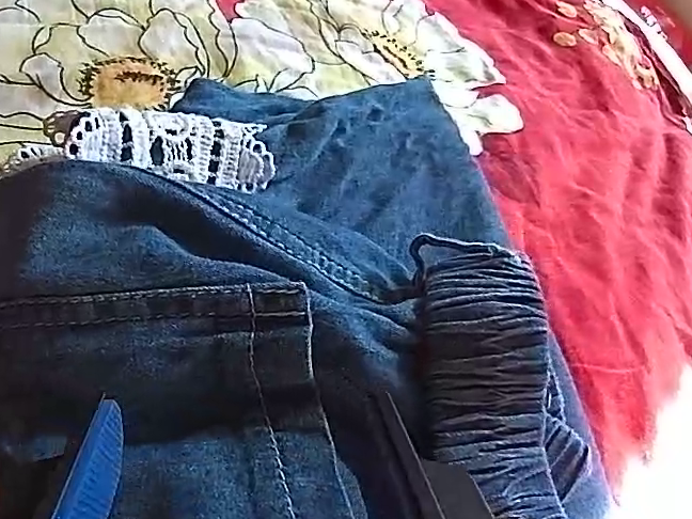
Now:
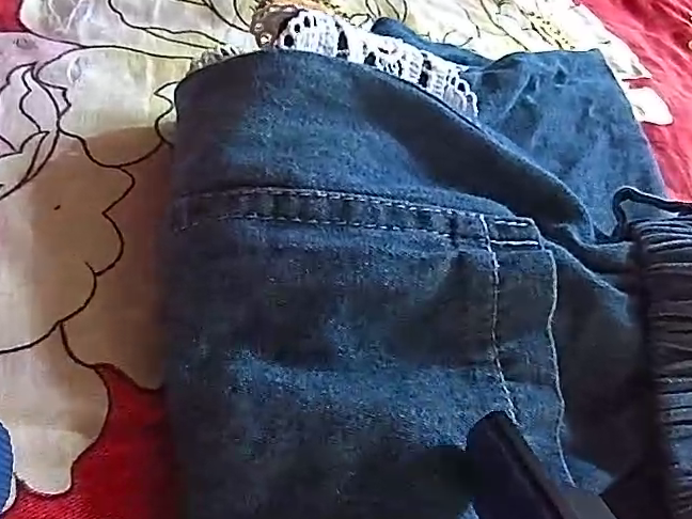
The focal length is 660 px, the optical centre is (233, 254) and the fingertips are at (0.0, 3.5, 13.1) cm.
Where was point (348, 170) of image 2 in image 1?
[113, 271]
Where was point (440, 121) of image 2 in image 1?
[197, 214]
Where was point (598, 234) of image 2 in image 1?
[400, 278]
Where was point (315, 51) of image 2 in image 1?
[88, 157]
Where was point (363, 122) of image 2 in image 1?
[127, 222]
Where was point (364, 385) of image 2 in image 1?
[144, 449]
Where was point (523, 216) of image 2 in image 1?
[297, 281]
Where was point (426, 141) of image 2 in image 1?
[190, 230]
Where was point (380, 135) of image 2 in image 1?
[145, 231]
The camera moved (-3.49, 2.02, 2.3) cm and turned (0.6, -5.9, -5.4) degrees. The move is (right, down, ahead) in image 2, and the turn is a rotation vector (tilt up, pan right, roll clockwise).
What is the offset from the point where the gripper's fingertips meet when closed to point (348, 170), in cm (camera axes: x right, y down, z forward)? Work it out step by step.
In image 1: (113, 271)
Lens distortion: small
With the camera's turn undone = (113, 271) rotated by (-0.6, 5.9, 5.4) degrees = (181, 270)
Shift in x = 181 - 348 = -167 px
Pixels from centre = 181 - 233 = -52 px
Depth = (focal length * move right - pixels from centre * move ahead) / shift = (660 * (-3.49) - (-52) * 2.3) / (-167) = (-2303.4 - (-119.6)) / (-167) = -2183.8 / (-167) = 13.1 cm
Right of the camera = (x - centre x) * depth / focal length = (348 - 233) * 13.1 / 660 = 2.3 cm
Down from the camera = (y - centre y) * depth / focal length = (170 - 254) * 13.1 / 660 = -1.7 cm
From the fingertips = (right, down, depth) - fingertips = (2.3, -1.7, 13.1) - (0.0, 3.5, 13.1) = (2.3, -5.2, 0.0) cm
Between the fingers? no
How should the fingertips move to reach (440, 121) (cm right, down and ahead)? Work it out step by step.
In image 1: (197, 214)
Lens distortion: small
With the camera's turn undone = (197, 214) rotated by (-0.6, 5.9, 5.4) degrees = (269, 221)
Shift in x = 269 - 440 = -171 px
Pixels from centre = 269 - 233 = 36 px
Depth = (focal length * move right - pixels from centre * move ahead) / shift = (660 * (-3.49) - 36 * 2.3) / (-171) = (-2303.4 - 82.8) / (-171) = -2386.2 / (-171) = 14.0 cm
Right of the camera ~ 4.6 cm
Down from the camera ~ -2.9 cm
From the fingertips = (right, down, depth) - fingertips = (4.6, -2.9, 14.0) - (0.0, 3.5, 13.1) = (4.6, -6.4, 0.9) cm
Between the fingers? no
